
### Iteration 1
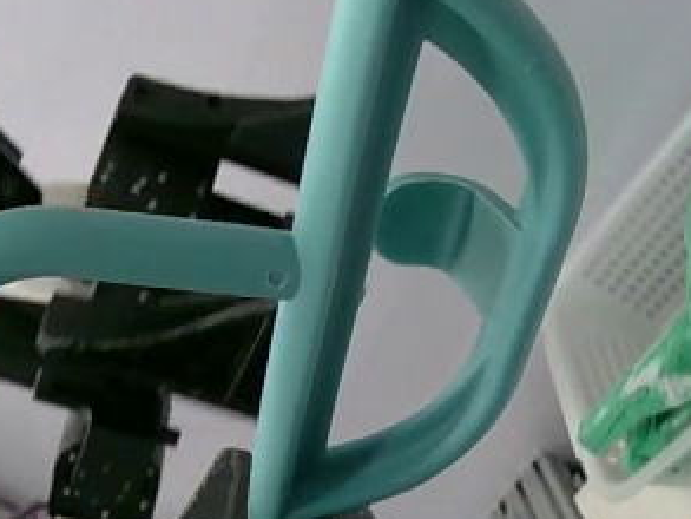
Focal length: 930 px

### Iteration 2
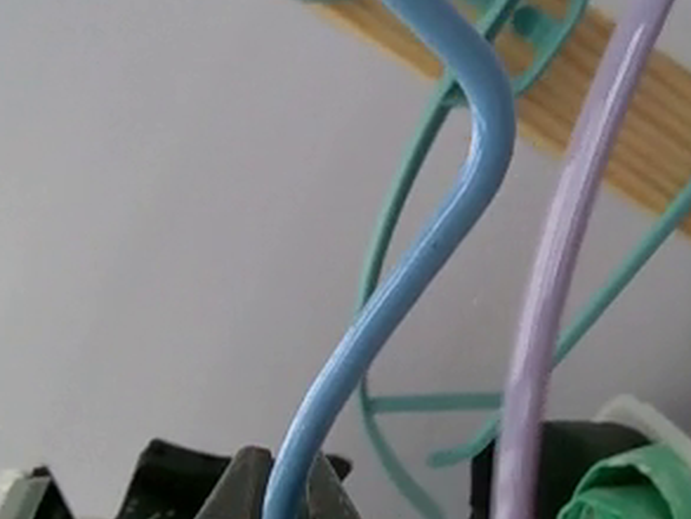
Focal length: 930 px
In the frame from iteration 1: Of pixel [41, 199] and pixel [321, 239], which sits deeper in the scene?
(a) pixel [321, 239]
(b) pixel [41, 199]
b
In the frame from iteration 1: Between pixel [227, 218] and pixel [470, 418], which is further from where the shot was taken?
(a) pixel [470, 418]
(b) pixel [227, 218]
b
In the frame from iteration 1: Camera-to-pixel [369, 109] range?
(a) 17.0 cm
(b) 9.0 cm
b
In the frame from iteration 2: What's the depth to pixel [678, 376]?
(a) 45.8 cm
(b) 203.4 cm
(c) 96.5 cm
c
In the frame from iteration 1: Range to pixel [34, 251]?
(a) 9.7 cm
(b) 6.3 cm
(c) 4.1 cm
a
